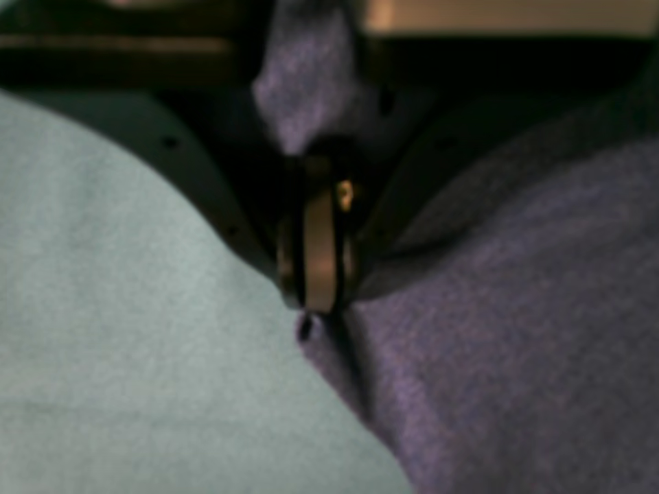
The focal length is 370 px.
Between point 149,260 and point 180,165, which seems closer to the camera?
point 180,165

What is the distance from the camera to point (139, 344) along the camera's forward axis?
0.412ft

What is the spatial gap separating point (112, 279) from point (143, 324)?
0.063 feet

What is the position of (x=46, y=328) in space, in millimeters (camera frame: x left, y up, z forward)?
(102, -30, 128)

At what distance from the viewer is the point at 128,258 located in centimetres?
12.4

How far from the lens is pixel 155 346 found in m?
0.12

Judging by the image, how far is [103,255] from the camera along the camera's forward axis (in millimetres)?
125

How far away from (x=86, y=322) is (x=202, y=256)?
50 mm

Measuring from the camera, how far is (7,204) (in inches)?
5.00

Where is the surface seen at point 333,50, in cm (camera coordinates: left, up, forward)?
(-0.1, 5.8, 10.8)

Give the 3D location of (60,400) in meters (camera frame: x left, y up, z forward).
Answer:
(0.098, -0.056, 0.129)

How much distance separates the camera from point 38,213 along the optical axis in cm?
12.6

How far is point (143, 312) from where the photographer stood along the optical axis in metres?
0.12

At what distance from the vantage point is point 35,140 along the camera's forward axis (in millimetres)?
125

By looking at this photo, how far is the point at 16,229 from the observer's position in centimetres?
12.7

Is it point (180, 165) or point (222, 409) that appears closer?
point (180, 165)

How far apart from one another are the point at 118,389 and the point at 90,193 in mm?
70

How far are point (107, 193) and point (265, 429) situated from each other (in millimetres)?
98

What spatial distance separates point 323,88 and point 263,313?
74mm

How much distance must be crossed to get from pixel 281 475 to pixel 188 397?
4.1cm
